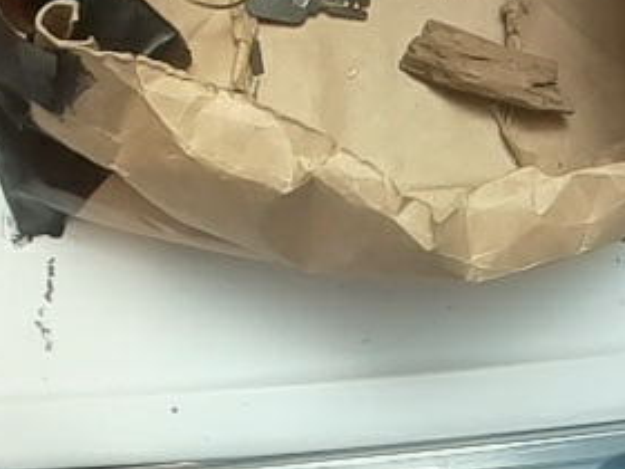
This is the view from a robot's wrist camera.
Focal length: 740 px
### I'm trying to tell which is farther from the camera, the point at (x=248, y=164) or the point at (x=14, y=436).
the point at (x=14, y=436)

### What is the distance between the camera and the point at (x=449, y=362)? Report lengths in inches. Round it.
12in

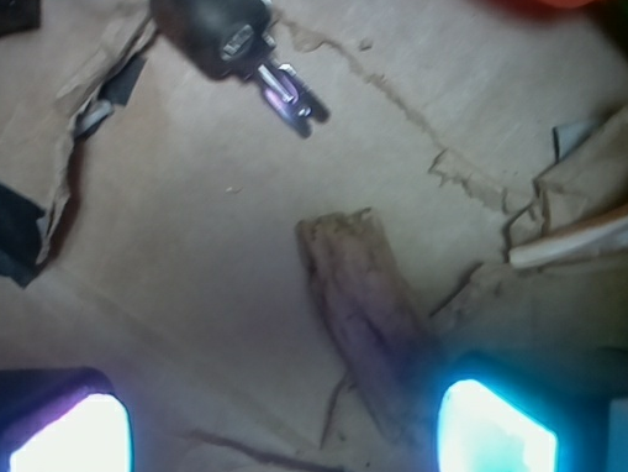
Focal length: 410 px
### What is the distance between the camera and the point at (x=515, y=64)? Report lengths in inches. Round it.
4in

